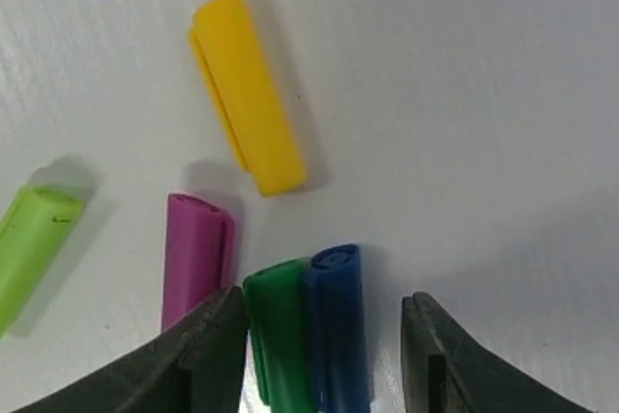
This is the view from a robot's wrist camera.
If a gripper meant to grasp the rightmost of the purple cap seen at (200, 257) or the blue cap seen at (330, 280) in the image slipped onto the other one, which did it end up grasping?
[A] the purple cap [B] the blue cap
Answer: [A] the purple cap
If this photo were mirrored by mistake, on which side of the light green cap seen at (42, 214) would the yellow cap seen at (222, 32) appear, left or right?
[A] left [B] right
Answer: [A] left
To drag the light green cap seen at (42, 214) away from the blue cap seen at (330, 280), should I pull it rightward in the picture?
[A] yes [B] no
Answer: [B] no
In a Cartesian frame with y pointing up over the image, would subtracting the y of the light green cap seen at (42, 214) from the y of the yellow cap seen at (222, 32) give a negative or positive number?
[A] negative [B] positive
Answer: [B] positive
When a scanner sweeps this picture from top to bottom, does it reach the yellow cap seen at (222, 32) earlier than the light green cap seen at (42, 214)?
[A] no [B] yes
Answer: [B] yes
